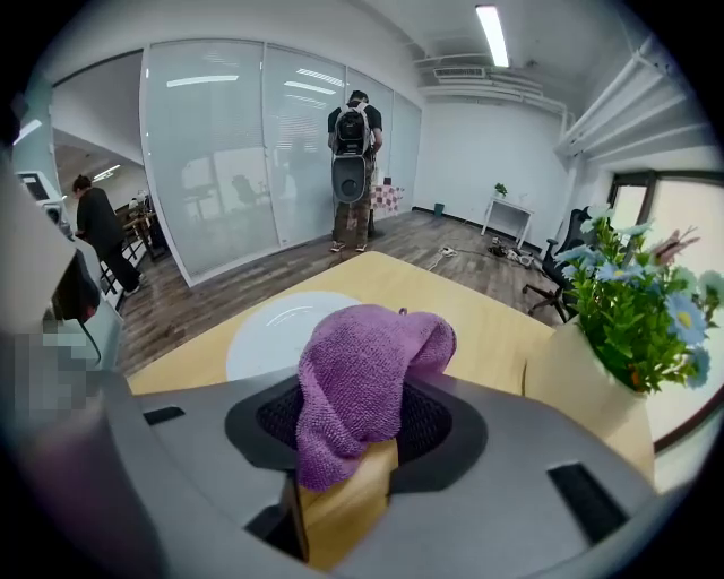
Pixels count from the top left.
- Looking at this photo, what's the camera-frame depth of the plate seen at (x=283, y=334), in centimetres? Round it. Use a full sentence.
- The plate seen at (x=283, y=334) has a depth from the camera of 15cm.
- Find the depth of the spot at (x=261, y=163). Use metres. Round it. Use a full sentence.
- In this image, the depth of the spot at (x=261, y=163) is roughly 1.42m.
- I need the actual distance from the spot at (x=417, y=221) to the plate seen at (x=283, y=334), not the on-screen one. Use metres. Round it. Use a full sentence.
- The vector from the spot at (x=417, y=221) to the plate seen at (x=283, y=334) has a length of 3.56m.
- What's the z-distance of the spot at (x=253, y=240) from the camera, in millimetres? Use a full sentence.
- Looking through the camera, the spot at (x=253, y=240) is about 1739mm away.
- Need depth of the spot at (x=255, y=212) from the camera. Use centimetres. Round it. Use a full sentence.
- Looking through the camera, the spot at (x=255, y=212) is about 162cm away.
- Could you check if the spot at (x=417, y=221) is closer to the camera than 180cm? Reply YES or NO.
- NO.
